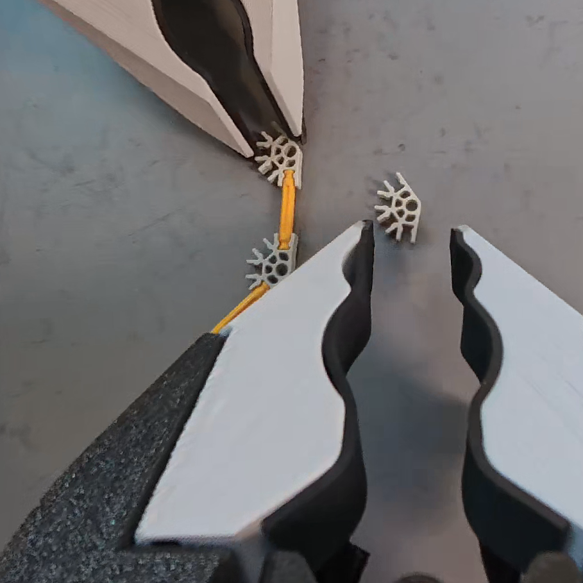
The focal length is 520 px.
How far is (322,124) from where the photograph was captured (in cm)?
17.1

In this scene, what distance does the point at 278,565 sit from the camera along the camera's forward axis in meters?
0.06

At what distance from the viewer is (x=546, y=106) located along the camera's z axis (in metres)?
0.15

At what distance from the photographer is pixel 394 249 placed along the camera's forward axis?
16.0cm

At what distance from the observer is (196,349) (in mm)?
100

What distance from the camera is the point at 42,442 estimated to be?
0.18 metres

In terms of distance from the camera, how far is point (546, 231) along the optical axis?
148 mm

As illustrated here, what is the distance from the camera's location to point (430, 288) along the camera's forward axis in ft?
0.51

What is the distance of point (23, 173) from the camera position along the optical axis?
19.3 centimetres
